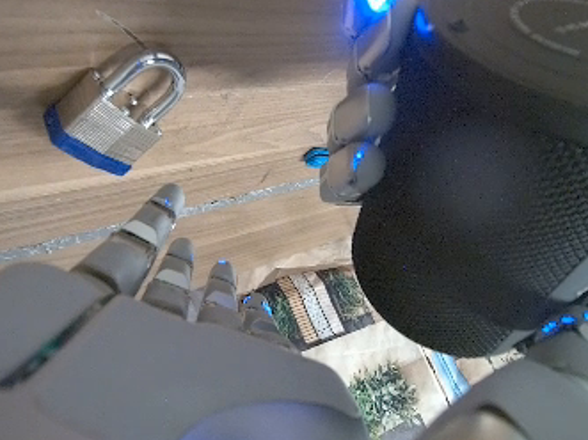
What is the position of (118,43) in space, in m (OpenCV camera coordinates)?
(-0.088, -0.081, 0.193)

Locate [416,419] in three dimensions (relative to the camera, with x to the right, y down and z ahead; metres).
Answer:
(0.204, 0.314, 0.687)

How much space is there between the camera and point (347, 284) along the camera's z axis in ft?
2.495

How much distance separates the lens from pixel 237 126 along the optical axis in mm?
308

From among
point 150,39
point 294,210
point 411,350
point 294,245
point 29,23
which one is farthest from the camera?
point 411,350

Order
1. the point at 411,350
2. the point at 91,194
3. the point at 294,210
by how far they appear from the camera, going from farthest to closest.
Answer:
the point at 411,350 > the point at 294,210 > the point at 91,194

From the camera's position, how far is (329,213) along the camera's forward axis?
0.622 m

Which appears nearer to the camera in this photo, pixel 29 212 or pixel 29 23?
pixel 29 23

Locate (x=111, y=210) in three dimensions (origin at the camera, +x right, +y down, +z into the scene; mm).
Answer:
(-150, -7, 312)

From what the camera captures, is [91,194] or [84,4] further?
[91,194]

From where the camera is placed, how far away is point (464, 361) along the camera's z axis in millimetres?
829

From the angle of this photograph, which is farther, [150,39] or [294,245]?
[294,245]

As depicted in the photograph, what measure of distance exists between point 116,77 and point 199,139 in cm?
10.3

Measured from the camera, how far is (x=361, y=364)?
0.688m

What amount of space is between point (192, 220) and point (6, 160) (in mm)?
201

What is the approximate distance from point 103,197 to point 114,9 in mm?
152

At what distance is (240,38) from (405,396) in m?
0.641

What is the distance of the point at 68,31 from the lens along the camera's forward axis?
0.175m

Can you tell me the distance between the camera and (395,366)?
2.360ft

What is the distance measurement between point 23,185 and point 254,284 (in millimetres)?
457

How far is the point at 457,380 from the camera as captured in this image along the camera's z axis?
2.530 ft

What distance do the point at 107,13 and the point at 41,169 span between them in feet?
0.358

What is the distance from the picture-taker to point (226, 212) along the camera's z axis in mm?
429
